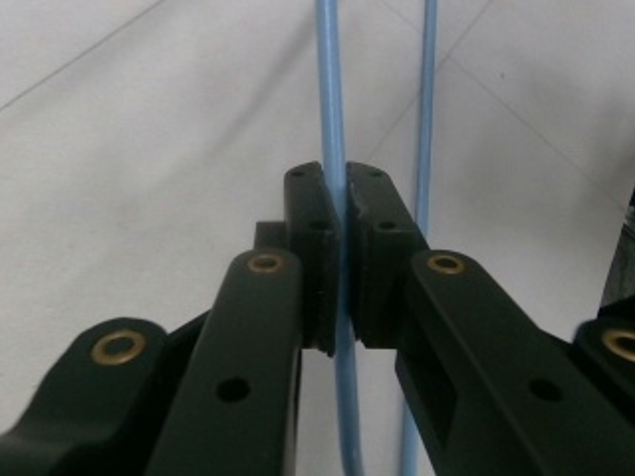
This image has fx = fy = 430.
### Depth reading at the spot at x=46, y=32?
0.132 m.

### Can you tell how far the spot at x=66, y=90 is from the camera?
0.128 m.

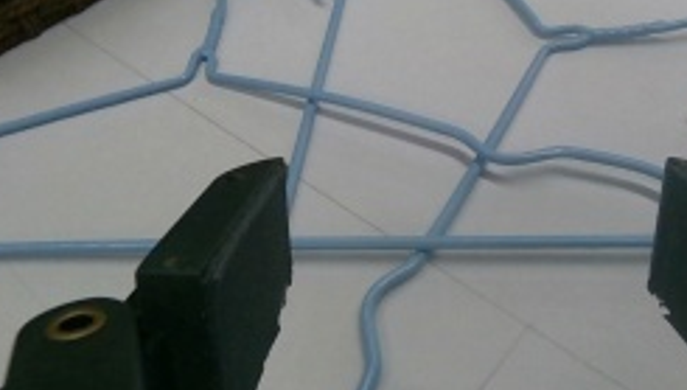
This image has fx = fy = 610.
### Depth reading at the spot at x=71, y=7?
0.338 m.

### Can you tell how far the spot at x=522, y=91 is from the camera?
0.245 m.

